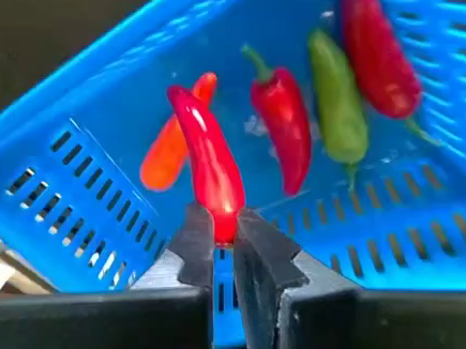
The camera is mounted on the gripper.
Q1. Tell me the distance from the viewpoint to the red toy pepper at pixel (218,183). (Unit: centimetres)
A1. 10.3

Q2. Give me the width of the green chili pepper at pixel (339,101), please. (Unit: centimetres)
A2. 1.5

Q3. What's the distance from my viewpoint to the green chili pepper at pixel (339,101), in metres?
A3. 0.125

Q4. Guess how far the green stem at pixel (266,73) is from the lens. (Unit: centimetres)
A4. 13.1

